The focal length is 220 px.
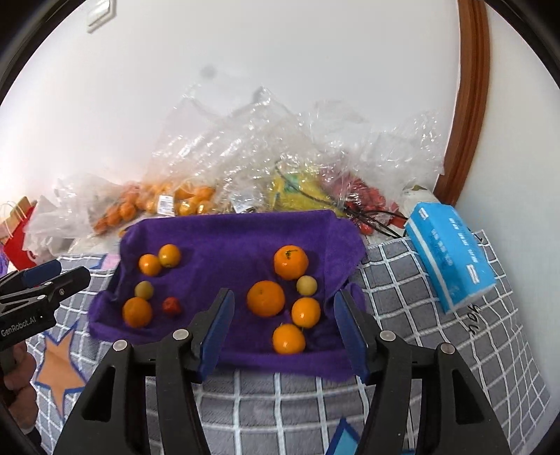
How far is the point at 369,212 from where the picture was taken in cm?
32.9

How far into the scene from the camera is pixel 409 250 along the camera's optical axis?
0.908ft

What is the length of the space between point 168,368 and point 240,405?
16.9cm

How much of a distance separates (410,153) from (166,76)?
480 millimetres

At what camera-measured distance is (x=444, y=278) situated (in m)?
0.218

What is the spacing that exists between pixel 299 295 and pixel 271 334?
0.059 meters

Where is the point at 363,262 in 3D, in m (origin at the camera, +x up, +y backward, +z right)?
(-0.034, -0.285, 0.110)

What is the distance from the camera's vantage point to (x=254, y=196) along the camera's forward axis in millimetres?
342

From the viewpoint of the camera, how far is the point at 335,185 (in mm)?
317

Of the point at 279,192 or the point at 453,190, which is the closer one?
the point at 279,192

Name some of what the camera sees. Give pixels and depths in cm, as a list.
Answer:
- blue tissue pack (452,256): 20.8 cm
- pale yellow fruit (307,284): 24.5 cm
- stemmed orange (291,261): 25.1 cm
- small red fruit (172,305): 22.8 cm
- yellow-green fruit (144,289): 23.8 cm
- larger orange (137,312): 20.8 cm

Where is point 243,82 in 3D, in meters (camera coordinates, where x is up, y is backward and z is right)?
(0.280, -0.310, -0.073)

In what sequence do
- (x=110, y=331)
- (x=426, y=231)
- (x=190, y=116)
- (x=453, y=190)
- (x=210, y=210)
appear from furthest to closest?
(x=453, y=190) → (x=210, y=210) → (x=190, y=116) → (x=426, y=231) → (x=110, y=331)

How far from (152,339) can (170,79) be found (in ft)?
1.398

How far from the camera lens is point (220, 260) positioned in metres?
0.297

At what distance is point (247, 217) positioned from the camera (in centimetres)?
31.7

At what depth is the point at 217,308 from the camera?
3.50 inches

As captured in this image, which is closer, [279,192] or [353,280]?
[353,280]
